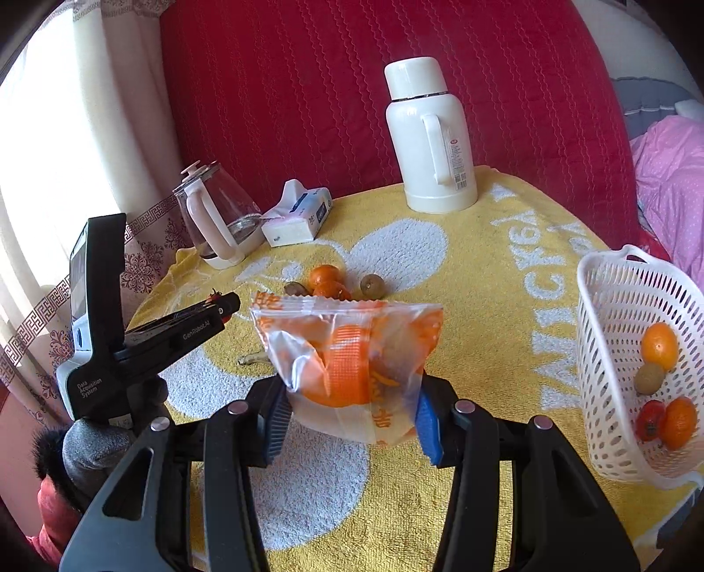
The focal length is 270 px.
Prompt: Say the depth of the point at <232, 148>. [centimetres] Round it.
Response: Close to 82 centimetres.

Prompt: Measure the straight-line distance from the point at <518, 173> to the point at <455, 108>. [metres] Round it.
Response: 0.53 metres or so.

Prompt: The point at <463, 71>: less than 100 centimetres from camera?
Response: Yep

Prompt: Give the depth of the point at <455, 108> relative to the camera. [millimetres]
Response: Close to 300 millimetres.

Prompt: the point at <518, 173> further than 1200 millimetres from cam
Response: Nope

